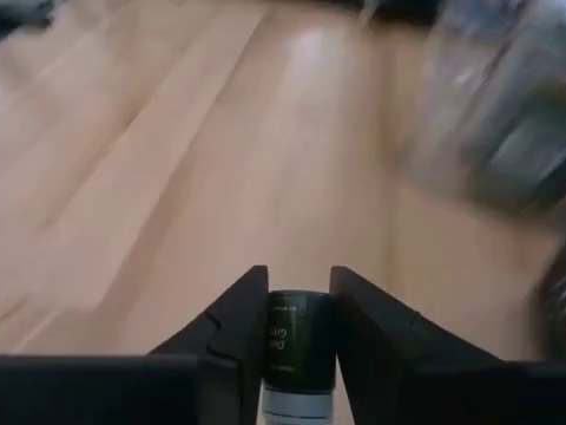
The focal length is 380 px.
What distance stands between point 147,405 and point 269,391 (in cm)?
6.1

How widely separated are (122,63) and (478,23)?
1.203ft

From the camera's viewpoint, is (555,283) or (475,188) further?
(475,188)

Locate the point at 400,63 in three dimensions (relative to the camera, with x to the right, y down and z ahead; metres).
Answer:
(0.109, -0.139, 0.362)

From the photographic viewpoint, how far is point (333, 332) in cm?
9.5

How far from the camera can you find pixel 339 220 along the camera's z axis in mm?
223

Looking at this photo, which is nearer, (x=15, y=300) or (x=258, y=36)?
(x=15, y=300)

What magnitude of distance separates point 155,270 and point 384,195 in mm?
144

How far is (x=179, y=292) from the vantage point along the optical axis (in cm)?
18.1

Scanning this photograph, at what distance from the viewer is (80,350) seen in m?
0.158

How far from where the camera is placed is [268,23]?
1.270 feet

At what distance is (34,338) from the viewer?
0.520ft

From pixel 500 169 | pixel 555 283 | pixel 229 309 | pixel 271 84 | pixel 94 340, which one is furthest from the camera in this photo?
pixel 271 84

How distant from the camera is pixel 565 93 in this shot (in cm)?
18.9

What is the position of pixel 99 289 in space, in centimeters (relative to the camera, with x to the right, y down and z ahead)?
(-8.7, 3.6, 17.7)

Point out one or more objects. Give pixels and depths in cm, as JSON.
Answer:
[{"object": "small dark-labelled bottle", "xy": [294, 342], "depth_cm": 8.9}]

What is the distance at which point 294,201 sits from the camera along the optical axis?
0.752 ft

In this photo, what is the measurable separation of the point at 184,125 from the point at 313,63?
0.144 meters
